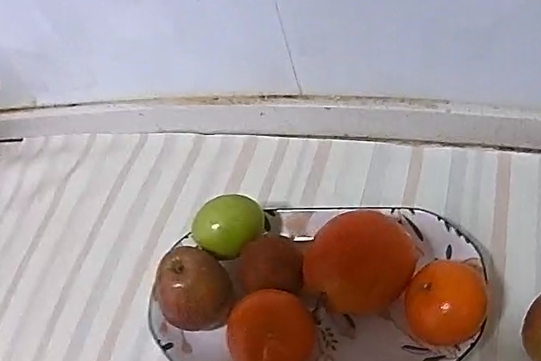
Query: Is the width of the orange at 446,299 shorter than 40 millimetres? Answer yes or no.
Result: No.
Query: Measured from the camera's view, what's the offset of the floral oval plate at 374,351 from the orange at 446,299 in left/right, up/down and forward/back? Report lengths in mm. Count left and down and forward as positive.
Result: (48, 43, 41)
